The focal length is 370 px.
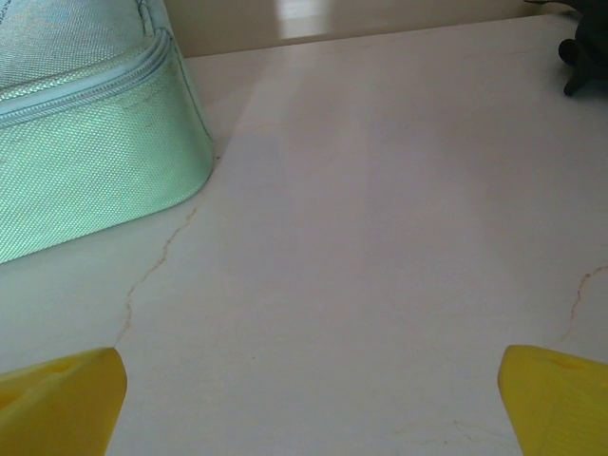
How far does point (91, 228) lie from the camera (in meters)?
0.22

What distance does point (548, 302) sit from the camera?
0.17 meters

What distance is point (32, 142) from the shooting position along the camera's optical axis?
17.2 cm

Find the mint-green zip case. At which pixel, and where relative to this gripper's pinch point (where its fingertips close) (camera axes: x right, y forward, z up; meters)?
[85, 161], offset (-0.112, 0.095, 0.068)

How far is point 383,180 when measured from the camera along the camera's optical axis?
0.23 meters

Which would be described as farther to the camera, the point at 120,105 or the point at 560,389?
the point at 120,105

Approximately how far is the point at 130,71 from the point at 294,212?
109 millimetres

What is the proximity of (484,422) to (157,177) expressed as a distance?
196 mm

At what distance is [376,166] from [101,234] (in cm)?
17.4

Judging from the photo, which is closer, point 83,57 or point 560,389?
point 560,389

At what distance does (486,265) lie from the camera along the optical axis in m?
0.18

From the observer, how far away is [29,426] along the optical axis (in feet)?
0.21

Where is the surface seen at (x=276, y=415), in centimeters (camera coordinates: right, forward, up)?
(-1.1, 14.7, -7.4)

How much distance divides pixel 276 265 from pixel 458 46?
0.28 meters

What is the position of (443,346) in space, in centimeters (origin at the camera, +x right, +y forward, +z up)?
(5.9, 15.8, -5.0)

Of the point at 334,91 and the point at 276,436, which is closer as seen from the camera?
the point at 276,436

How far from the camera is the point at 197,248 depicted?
0.684ft

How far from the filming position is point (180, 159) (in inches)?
8.56
